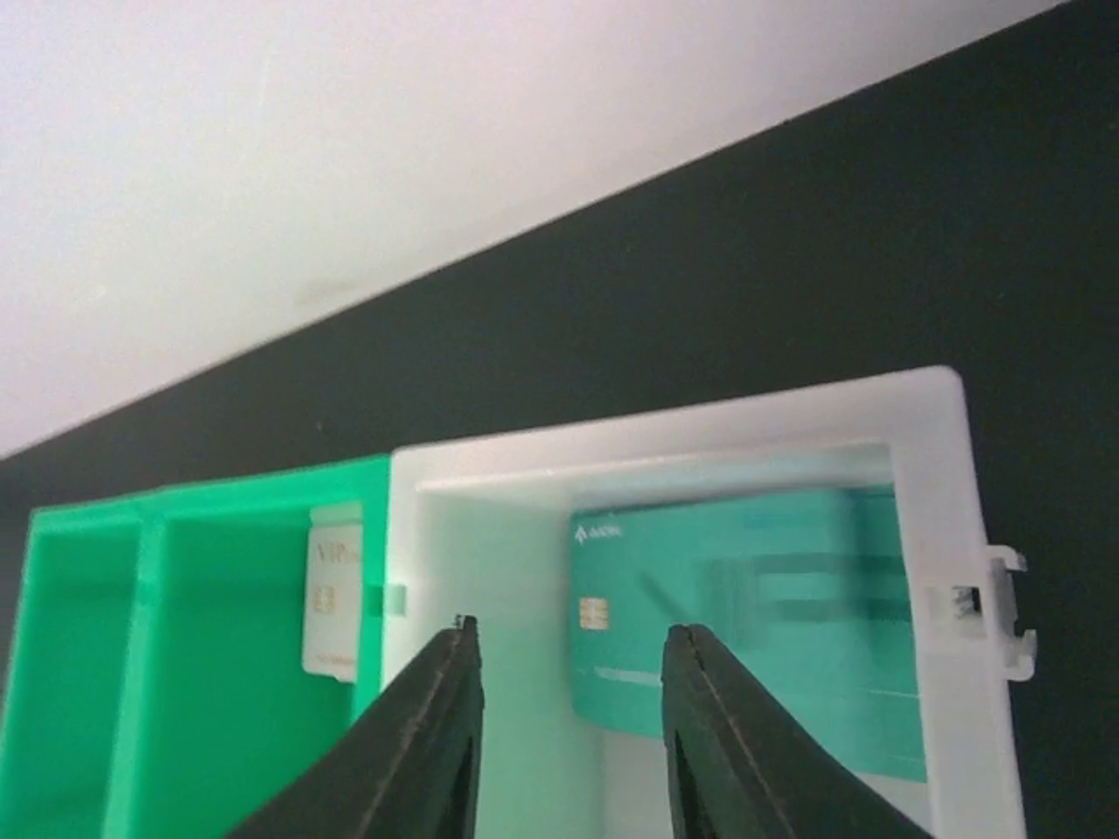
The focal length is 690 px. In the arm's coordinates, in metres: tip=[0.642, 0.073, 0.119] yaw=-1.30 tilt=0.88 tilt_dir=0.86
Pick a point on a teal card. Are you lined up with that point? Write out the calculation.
Teal card: at (770, 621)
Going straight down, the gripper lands at: (768, 632)
Gap right in the image ≈ 0.001 m
Gap up in the image ≈ 0.002 m
Image right, in the arm's axes = (cos(yaw), sin(yaw)) = (cos(-1.30), sin(-1.30)) = (0.267, -0.964)
Image up, in the arm's axes = (-sin(yaw), cos(yaw)) = (0.964, 0.267)
Move = gap right × image right + gap up × image up = 0.001 × (0.267, -0.964) + 0.002 × (0.964, 0.267) = (0.002, 0.000) m
Goal = tip + move = (0.642, 0.073) + (0.002, 0.000) = (0.644, 0.073) m
Length of the move = √(0.002² + 0.000²) = 0.002 m
Lined up (within 0.02 m)? 0.002 < 0.02, so yes
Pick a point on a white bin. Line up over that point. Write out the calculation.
White bin: at (663, 439)
Going straight down, the gripper lands at: (768, 632)
Gap right in the image ≈ 0.002 m
Gap up in the image ≈ 0.036 m
Image right, in the arm's axes = (cos(yaw), sin(yaw)) = (cos(-1.30), sin(-1.30)) = (0.267, -0.964)
Image up, in the arm's axes = (-sin(yaw), cos(yaw)) = (0.964, 0.267)
Move = gap right × image right + gap up × image up = 0.002 × (0.267, -0.964) + 0.036 × (0.964, 0.267) = (0.035, 0.008) m
Goal = tip + move = (0.642, 0.073) + (0.035, 0.008) = (0.677, 0.081) m
Length of the move = √(0.035² + 0.008²) = 0.036 m
Lined up before the move (within 0.02 m)? 0.036 ≥ 0.02, so no
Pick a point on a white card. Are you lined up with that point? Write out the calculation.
White card: at (333, 586)
Going straight down, the gripper lands at: (768, 632)
Gap right in the image ≈ -0.159 m
Gap up in the image ≈ 0.011 m
Image right, in the arm's axes = (cos(yaw), sin(yaw)) = (cos(-1.30), sin(-1.30)) = (0.267, -0.964)
Image up, in the arm's axes = (-sin(yaw), cos(yaw)) = (0.964, 0.267)
Move = gap right × image right + gap up × image up = -0.159 × (0.267, -0.964) + 0.011 × (0.964, 0.267) = (-0.032, 0.156) m
Goal = tip + move = (0.642, 0.073) + (-0.032, 0.156) = (0.610, 0.229) m
Length of the move = √((-0.032)² + 0.156²) = 0.159 m
Lined up (within 0.02 m)? 0.159 ≥ 0.02, so no
